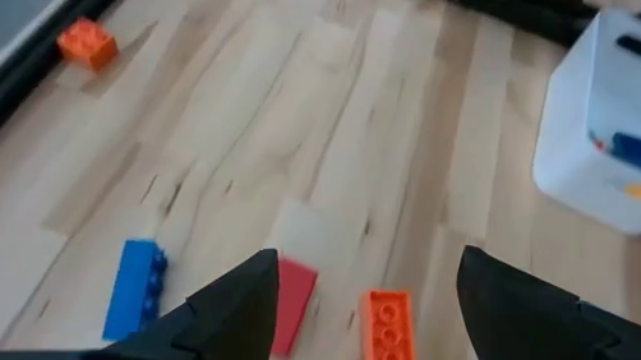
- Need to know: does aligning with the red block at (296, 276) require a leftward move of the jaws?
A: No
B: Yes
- B
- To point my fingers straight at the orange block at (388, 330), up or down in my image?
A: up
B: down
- B
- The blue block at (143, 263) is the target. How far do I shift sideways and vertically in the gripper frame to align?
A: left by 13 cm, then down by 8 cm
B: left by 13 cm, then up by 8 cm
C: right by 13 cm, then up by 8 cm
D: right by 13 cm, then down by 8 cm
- A
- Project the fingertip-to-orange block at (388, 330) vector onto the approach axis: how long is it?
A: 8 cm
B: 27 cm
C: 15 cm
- C
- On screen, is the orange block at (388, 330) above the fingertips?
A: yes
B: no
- B
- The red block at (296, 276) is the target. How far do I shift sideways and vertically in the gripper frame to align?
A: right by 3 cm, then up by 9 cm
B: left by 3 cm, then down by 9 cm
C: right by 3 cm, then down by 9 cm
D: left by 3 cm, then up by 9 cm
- B
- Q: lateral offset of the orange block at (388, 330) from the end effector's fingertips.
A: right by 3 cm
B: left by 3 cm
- A
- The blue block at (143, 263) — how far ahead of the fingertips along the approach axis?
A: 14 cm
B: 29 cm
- A
